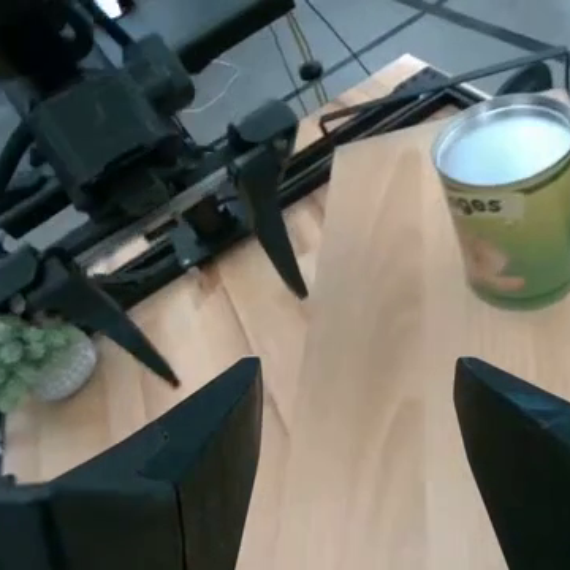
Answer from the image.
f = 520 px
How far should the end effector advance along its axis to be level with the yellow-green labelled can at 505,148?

Roughly 0.161 metres ahead of the tips.

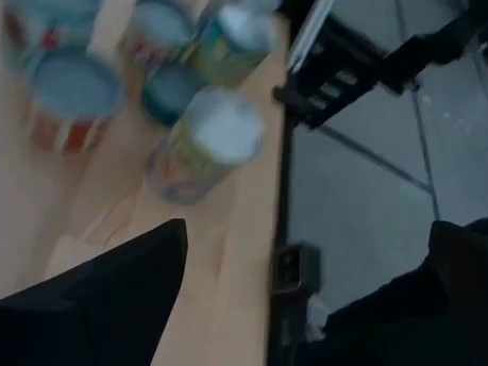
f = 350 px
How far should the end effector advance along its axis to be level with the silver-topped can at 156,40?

Roughly 0.254 metres ahead of the tips.

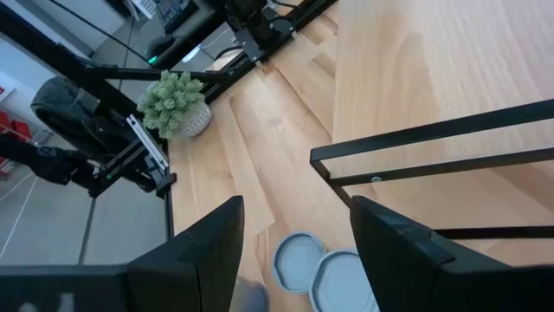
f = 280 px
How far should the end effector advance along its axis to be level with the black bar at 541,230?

Roughly 0.117 metres ahead of the tips.

